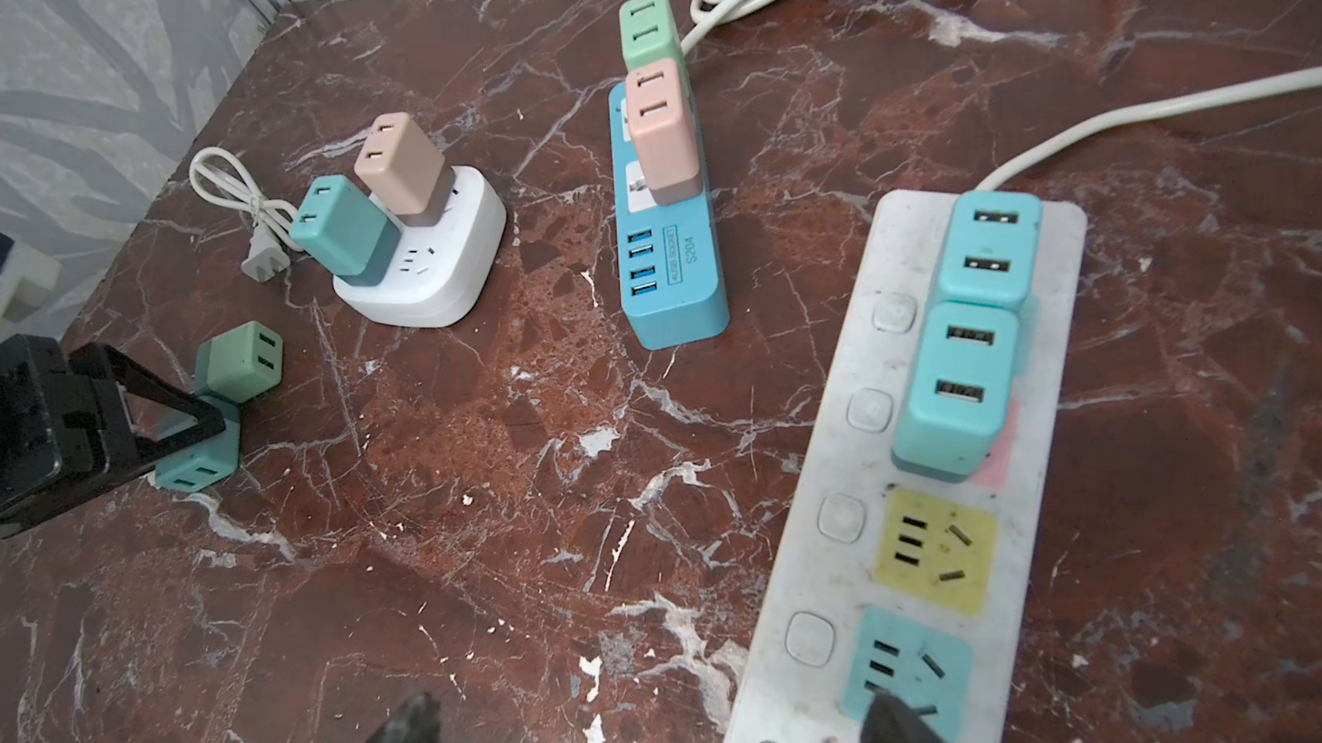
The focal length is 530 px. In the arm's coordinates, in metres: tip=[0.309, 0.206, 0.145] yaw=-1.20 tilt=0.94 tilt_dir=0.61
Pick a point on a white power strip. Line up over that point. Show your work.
White power strip: at (816, 578)
Spot straight below the gripper: (736, 697)
Gap right in the image ≈ 0.033 m
Gap up in the image ≈ 0.037 m
Image right, in the arm's axes = (cos(yaw), sin(yaw)) = (cos(-1.20), sin(-1.20)) = (0.362, -0.932)
Image up, in the arm's axes = (-sin(yaw), cos(yaw)) = (0.932, 0.362)
Move = gap right × image right + gap up × image up = 0.033 × (0.362, -0.932) + 0.037 × (0.932, 0.362) = (0.046, -0.017) m
Goal = tip + move = (0.309, 0.206) + (0.046, -0.017) = (0.355, 0.189) m
Length of the move = √(0.046² + (-0.017)²) = 0.049 m
Lined up before the move (within 0.02 m)? 0.049 ≥ 0.02, so no
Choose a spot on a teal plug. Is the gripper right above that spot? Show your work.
Teal plug: at (194, 464)
Spot straight below the gripper: (736, 697)
Gap right in the image ≈ -0.330 m
Gap up in the image ≈ 0.124 m
Image right, in the arm's axes = (cos(yaw), sin(yaw)) = (cos(-1.20), sin(-1.20)) = (0.362, -0.932)
Image up, in the arm's axes = (-sin(yaw), cos(yaw)) = (0.932, 0.362)
Move = gap right × image right + gap up × image up = -0.330 × (0.362, -0.932) + 0.124 × (0.932, 0.362) = (-0.004, 0.352) m
Goal = tip + move = (0.309, 0.206) + (-0.004, 0.352) = (0.305, 0.558) m
Length of the move = √((-0.004)² + 0.352²) = 0.352 m
Lined up (within 0.02 m)? 0.352 ≥ 0.02, so no
